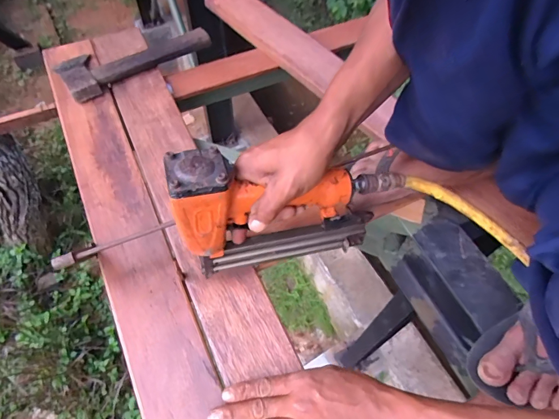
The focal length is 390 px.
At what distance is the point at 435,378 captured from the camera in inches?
90.27

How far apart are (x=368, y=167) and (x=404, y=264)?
0.753 feet

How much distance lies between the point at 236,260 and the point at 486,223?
0.30 meters

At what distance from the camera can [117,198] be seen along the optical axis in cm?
55.5

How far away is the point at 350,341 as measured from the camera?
95.53 inches

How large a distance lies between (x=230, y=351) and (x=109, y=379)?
8.157 feet

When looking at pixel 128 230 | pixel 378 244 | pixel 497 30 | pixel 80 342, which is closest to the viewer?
pixel 497 30

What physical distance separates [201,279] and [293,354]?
0.480ft

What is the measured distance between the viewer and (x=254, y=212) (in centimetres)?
39.9

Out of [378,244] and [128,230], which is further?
[378,244]

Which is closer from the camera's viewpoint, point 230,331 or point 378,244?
point 230,331

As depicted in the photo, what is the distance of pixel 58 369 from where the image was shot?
2371mm

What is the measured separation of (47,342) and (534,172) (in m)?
2.80

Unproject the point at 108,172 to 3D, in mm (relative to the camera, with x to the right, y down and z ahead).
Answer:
(-255, -54, 578)

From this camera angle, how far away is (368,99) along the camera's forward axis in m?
0.38

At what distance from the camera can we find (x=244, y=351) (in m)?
0.45

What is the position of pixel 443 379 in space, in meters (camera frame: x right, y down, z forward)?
(0.975, 1.010, 2.303)

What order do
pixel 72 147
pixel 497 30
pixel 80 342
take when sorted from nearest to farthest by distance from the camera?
pixel 497 30 < pixel 72 147 < pixel 80 342

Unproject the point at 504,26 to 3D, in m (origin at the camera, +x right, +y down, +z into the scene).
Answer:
(0.126, -0.102, 0.216)

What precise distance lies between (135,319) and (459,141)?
419 mm

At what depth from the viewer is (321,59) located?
716mm

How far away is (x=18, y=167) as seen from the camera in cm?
244.6
